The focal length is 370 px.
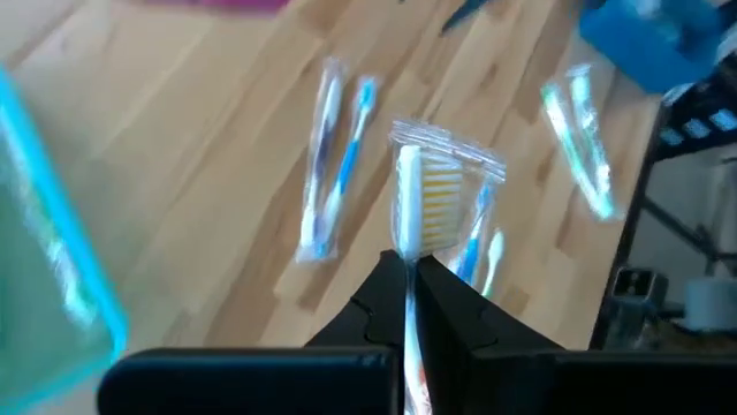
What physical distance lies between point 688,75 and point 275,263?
1.956ft

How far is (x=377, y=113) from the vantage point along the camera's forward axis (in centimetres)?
39.7

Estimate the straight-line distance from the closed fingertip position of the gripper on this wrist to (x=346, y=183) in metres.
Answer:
0.267

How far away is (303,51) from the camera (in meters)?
0.379

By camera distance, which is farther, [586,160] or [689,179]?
[689,179]

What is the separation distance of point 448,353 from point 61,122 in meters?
0.362

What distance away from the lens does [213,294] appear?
1.035 feet

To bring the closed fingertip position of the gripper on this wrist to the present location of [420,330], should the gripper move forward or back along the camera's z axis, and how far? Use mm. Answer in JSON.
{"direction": "back", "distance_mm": 24}

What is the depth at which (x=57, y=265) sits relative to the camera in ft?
0.916

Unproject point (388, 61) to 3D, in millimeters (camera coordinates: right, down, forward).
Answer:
(20, -165, 412)

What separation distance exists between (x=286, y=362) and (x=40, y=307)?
0.338 meters

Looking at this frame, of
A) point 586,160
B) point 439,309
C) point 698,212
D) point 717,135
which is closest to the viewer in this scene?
point 439,309

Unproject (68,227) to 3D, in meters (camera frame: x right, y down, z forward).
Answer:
(-0.235, 0.013, 0.287)

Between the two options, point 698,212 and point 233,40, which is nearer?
point 233,40

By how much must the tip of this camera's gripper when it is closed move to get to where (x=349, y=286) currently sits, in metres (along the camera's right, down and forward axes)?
(-0.031, 0.053, 0.248)

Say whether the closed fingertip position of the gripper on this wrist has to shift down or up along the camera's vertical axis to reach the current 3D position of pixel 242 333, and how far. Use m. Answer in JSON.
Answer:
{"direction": "down", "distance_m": 0.086}

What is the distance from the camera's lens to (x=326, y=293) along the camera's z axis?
34.8 centimetres

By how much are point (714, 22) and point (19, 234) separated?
0.850m

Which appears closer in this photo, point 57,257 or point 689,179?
point 57,257

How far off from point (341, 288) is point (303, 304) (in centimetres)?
3.8

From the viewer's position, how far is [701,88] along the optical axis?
622mm

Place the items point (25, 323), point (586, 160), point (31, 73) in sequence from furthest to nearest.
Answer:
point (586, 160)
point (31, 73)
point (25, 323)

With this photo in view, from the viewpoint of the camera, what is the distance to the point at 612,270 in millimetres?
476

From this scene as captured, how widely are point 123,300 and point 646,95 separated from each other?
71.4cm

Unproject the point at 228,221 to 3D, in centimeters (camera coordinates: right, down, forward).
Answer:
(-12.6, 1.0, 32.9)

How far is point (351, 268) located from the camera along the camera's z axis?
0.360 meters

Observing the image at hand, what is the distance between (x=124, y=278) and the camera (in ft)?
0.967
